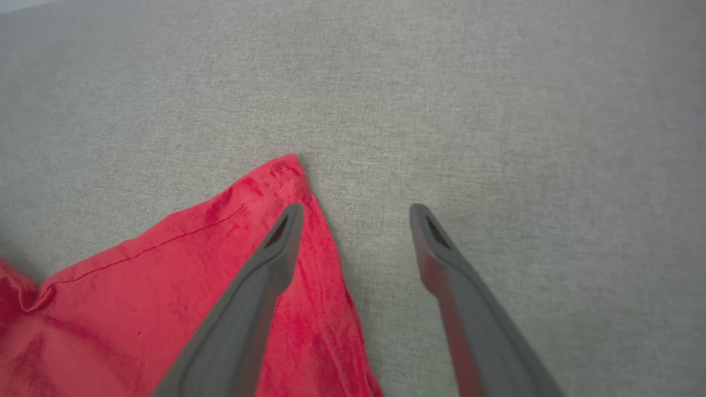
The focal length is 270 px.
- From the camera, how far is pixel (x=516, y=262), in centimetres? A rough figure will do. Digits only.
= 14
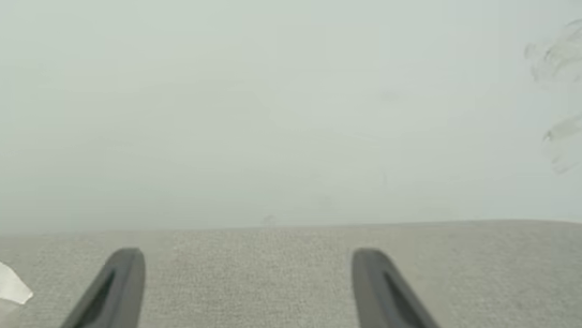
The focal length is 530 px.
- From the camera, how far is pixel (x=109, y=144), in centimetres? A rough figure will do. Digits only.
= 63
